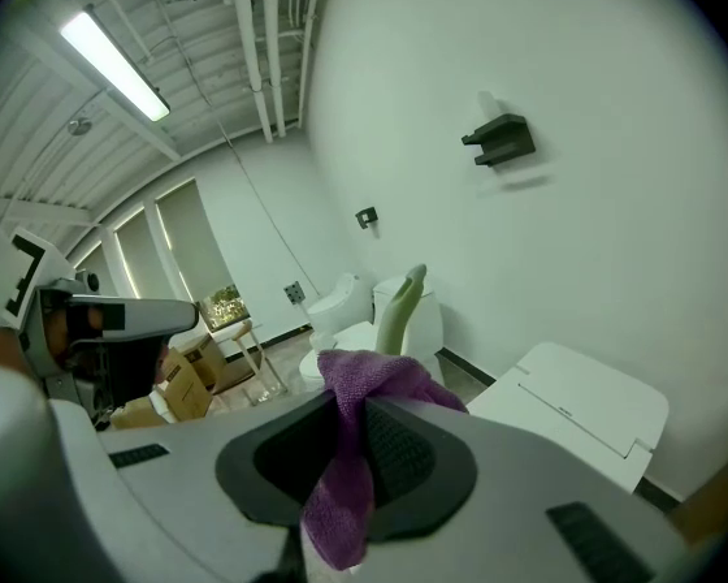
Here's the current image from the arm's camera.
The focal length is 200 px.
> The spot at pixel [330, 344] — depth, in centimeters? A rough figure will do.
Approximately 96 centimetres.
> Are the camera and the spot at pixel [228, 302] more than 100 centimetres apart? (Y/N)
Y.
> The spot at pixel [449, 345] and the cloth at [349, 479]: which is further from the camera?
The spot at pixel [449, 345].
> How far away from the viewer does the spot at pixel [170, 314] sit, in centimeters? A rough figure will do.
Approximately 12 centimetres.
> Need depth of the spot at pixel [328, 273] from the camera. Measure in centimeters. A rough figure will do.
Approximately 254 centimetres.
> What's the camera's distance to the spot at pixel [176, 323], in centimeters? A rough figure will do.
Approximately 12 centimetres.
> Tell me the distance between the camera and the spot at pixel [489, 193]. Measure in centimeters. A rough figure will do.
Approximately 56 centimetres.
